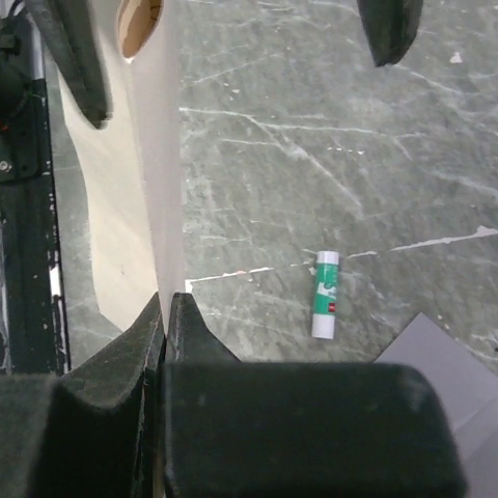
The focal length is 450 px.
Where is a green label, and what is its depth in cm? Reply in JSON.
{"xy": [325, 270], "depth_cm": 42.0}
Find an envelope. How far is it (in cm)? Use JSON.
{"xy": [493, 417], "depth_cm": 39.5}
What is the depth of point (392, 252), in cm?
43.1
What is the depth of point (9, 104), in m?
0.482
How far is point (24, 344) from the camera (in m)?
0.470
